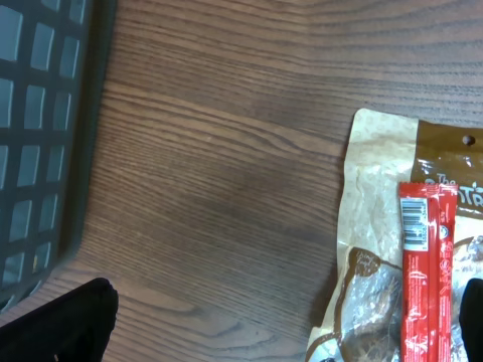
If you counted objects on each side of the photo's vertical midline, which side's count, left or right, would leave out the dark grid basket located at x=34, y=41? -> right
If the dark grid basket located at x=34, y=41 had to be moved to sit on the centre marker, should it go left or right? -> right
